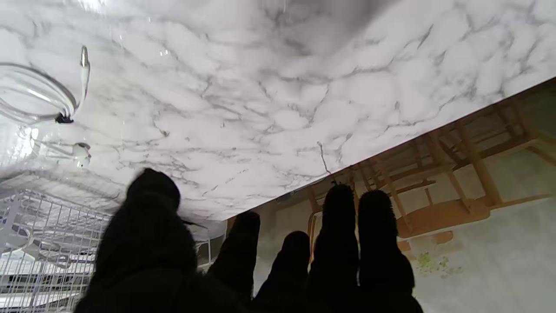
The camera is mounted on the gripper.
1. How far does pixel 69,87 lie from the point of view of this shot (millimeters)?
197
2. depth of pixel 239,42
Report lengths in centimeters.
18.6
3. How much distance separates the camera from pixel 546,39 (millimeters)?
229
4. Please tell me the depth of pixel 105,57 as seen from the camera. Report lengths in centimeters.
17.9
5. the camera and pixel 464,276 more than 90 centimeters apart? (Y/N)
N
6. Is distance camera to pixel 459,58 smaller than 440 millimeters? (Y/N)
Y
